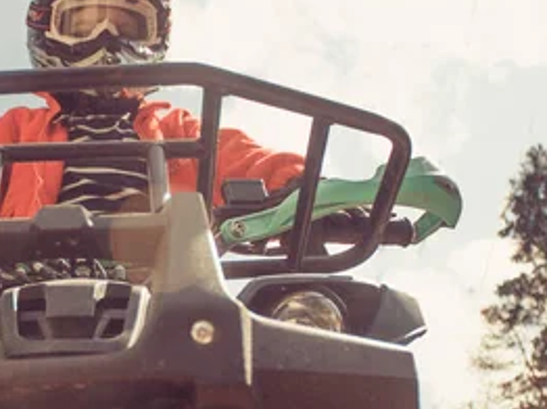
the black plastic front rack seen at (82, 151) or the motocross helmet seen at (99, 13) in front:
The black plastic front rack
